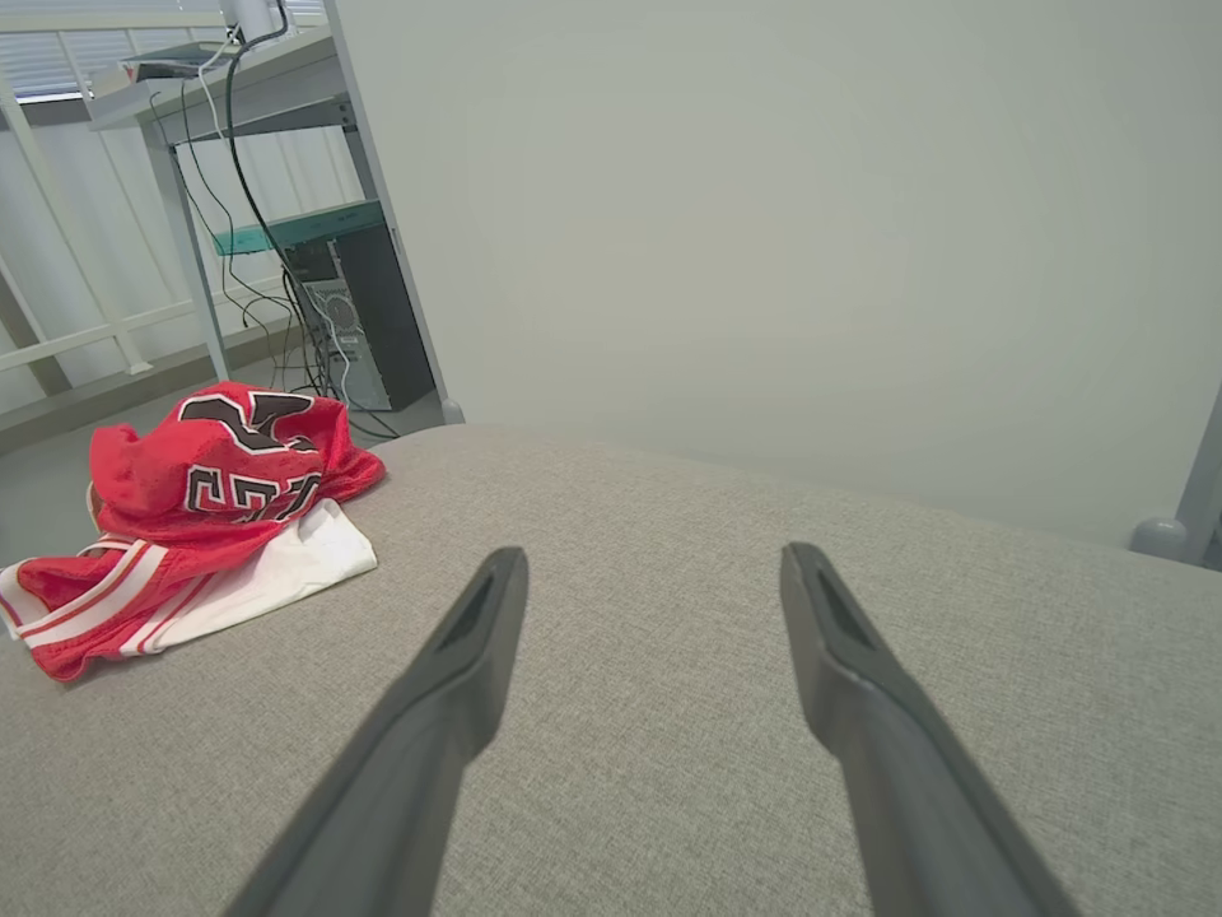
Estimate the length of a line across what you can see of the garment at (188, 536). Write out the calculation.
Actual size: about 12.3 cm
Edges: (148, 432), (222, 625)
Size in the image = sqrt((222 - 148)^2 + (625 - 432)^2) = 207 px
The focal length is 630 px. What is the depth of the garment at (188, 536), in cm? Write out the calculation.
Distance from the camera = focal length * actual size / size in the image = 630 * 12.3 / 207 = 37.4 cm
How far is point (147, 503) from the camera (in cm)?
37.3
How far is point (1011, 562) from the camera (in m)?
0.330
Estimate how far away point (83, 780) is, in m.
0.278
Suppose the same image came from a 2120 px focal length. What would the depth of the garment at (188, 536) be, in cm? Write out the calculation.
Distance from the camera = focal length * actual size / size in the image = 2120 * 12.3 / 207 = 126.0 cm
